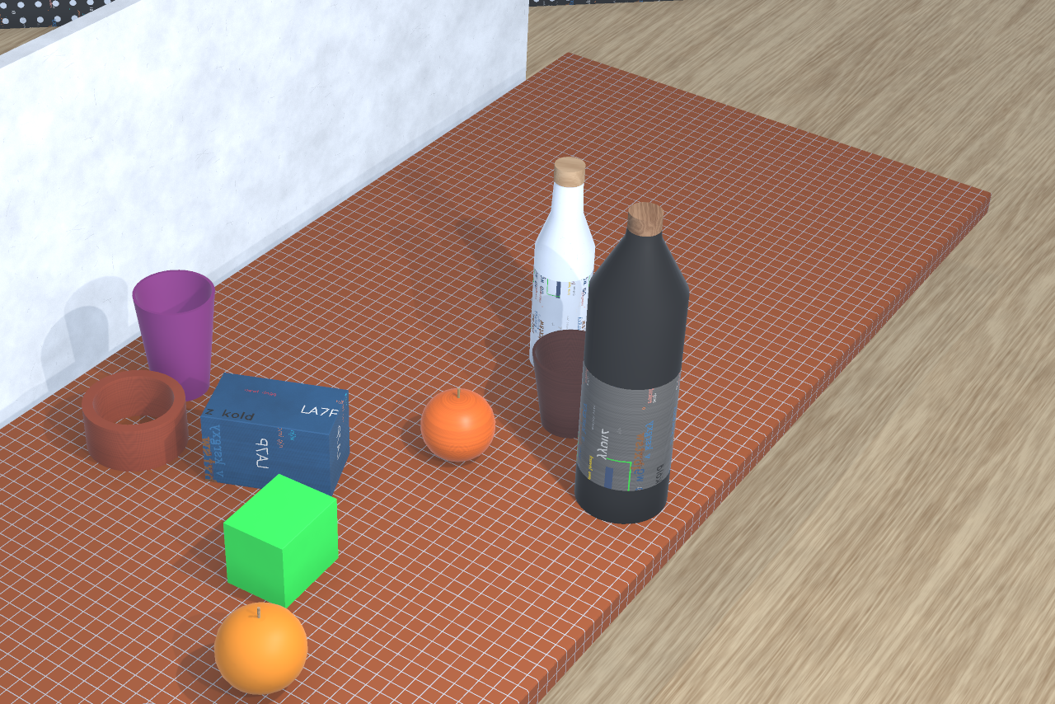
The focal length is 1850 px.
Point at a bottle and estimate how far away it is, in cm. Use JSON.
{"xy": [631, 374], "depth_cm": 161.2}
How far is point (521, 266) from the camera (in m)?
2.059
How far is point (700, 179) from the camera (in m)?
2.231
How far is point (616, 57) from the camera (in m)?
3.868
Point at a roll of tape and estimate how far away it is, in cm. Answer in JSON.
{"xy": [138, 438], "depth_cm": 172.4}
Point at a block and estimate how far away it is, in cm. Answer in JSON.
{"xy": [281, 541], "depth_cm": 157.0}
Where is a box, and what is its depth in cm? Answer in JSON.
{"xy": [275, 433], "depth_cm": 168.9}
